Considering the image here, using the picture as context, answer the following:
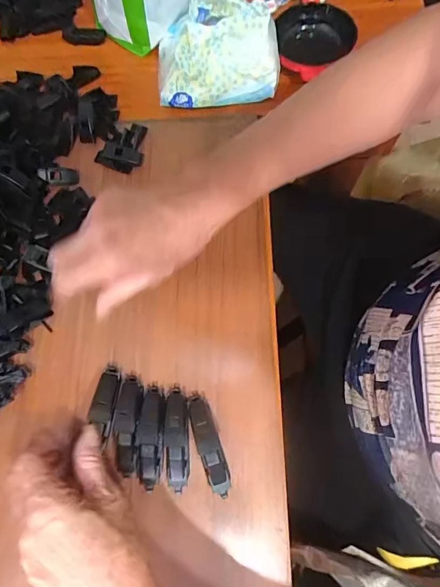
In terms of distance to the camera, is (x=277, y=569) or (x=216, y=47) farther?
(x=216, y=47)

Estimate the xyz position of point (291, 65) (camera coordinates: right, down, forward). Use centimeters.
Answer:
(8.0, -25.5, 43.4)

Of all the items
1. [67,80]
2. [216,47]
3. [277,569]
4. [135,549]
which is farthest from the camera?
[67,80]

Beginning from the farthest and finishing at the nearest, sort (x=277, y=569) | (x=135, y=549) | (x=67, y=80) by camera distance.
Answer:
1. (x=67, y=80)
2. (x=277, y=569)
3. (x=135, y=549)

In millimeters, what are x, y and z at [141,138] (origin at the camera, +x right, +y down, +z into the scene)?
(-86, -171, 427)

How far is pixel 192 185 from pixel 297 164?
0.083 m

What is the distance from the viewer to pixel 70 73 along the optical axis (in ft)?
1.494

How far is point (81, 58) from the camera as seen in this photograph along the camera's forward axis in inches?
18.27

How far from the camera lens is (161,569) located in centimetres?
31.0

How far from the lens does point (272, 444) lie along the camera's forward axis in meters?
0.337

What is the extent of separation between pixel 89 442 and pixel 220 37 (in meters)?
0.395

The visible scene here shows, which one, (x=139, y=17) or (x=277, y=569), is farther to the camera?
(x=139, y=17)

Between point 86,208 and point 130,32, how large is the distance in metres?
0.220

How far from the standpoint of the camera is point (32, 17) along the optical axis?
1.559ft

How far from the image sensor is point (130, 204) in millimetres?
293

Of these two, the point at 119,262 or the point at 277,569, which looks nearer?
the point at 119,262

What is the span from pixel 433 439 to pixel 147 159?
363 millimetres

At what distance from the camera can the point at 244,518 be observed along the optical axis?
0.326 metres

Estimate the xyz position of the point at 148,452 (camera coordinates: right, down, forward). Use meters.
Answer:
(-0.059, 0.131, 0.322)

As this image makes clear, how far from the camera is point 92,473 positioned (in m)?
0.290

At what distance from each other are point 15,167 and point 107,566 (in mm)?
357

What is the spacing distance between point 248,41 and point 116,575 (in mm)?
473

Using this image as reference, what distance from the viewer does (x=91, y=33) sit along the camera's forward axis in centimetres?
46.8
